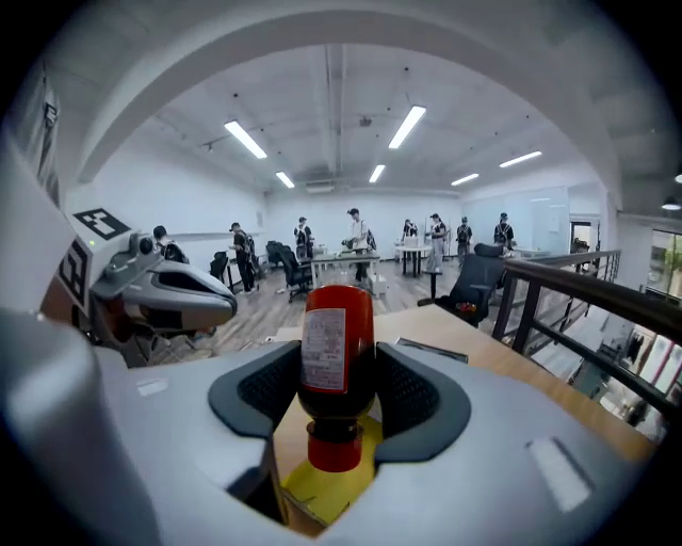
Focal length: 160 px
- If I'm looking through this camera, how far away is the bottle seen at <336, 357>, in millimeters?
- 78mm.
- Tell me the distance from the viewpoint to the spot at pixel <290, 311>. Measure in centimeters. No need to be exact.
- 272cm.
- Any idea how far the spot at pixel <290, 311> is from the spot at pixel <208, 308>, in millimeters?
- 2811mm.
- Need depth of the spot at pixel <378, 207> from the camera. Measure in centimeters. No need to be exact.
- 559cm.
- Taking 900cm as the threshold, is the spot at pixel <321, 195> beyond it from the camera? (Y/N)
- N.
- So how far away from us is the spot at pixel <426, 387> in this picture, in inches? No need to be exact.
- 2in.
